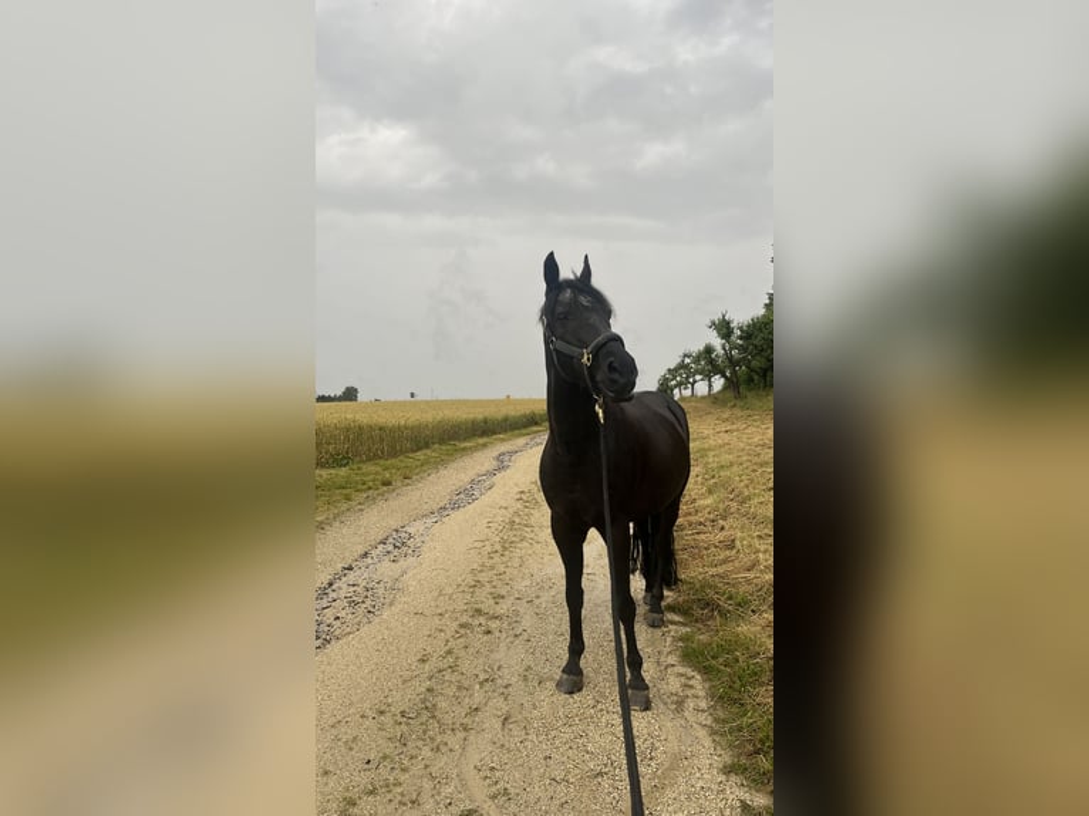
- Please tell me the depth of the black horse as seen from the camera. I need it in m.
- 3.39 meters
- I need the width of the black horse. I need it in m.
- 0.67 meters
